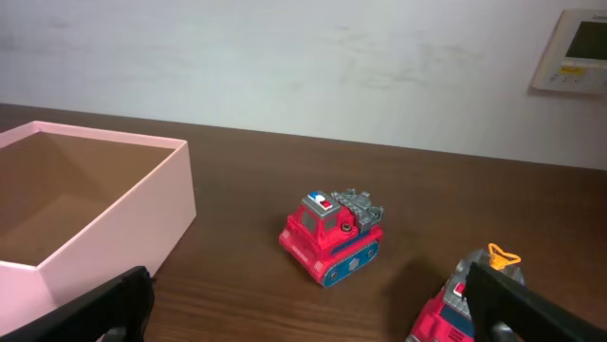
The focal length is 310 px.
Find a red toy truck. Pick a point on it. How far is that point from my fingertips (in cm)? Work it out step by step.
Where the fingertips would meet: pixel (300, 283), depth ≈ 9.5 cm
Red toy truck: pixel (332, 234), depth ≈ 28.9 cm
Ahead = object depth - fingertip depth = 28.9 - 9.5 = 19.4 cm
Right of the fingertips ≈ 3.0 cm
Down from the fingertips ≈ 2.5 cm
Straight-line distance = √(ahead² + right² + down²) = √(19.4² + 3.0² + 2.5²) = 19.8 cm
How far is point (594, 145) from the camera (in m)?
0.559
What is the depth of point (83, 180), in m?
0.380
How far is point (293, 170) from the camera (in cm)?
50.0
